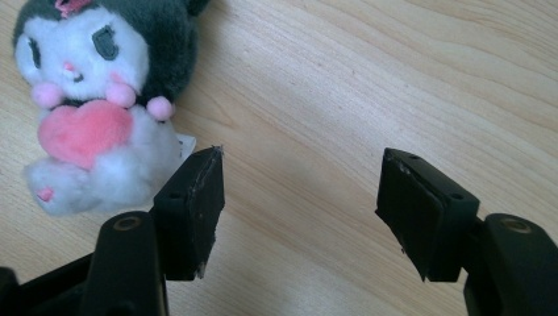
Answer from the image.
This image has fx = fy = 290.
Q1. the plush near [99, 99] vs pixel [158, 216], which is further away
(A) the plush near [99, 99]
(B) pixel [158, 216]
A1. A

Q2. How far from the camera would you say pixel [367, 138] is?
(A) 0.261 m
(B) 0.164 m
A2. B

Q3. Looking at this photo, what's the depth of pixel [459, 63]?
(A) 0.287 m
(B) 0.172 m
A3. B

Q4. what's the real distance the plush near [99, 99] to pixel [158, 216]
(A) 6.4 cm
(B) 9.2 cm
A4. A

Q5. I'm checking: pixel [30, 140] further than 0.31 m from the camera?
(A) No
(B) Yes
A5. A

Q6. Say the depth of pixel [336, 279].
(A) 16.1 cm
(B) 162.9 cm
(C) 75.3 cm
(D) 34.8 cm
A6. A

